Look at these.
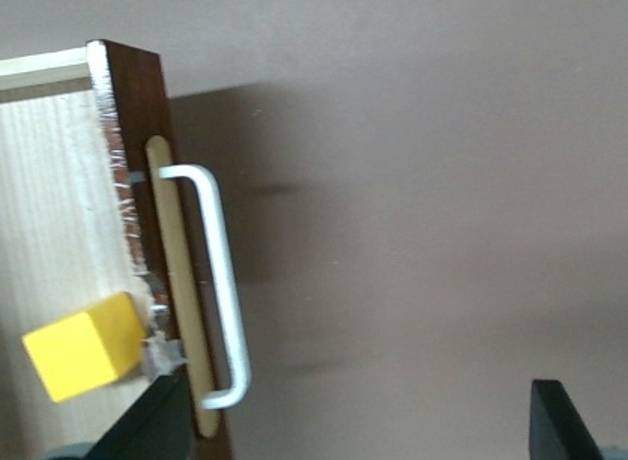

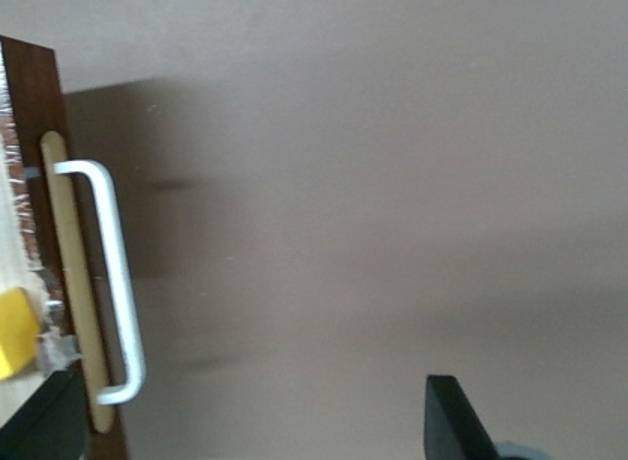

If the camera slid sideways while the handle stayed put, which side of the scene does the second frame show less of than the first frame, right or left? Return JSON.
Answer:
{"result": "left"}
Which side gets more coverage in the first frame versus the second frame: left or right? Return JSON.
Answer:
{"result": "left"}
